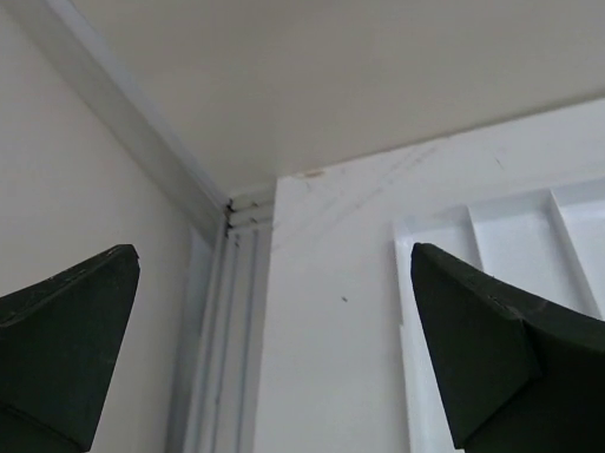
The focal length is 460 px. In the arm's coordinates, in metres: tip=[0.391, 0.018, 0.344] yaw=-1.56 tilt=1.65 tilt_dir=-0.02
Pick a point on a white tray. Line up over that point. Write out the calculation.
White tray: at (580, 244)
Going straight down, the gripper lands: below the picture
Error right in the picture ≈ 0.186 m
Error up in the picture ≈ 0.187 m
Picture right, in the arm's axes = (cos(yaw), sin(yaw)) = (cos(-1.56), sin(-1.56)) = (0.011, -1.000)
Picture up, in the arm's axes = (-sin(yaw), cos(yaw)) = (1.000, 0.011)
Move = error right × picture right + error up × picture up = 0.186 × (0.011, -1.000) + 0.187 × (1.000, 0.011) = (0.189, -0.184) m
Target = tip + move = (0.391, 0.018) + (0.189, -0.184) = (0.580, -0.166) m
Distance to move = √(0.189² + (-0.184)²) = 0.264 m
Lined up before moving (within 0.02 m)? 0.264 ≥ 0.02, so no
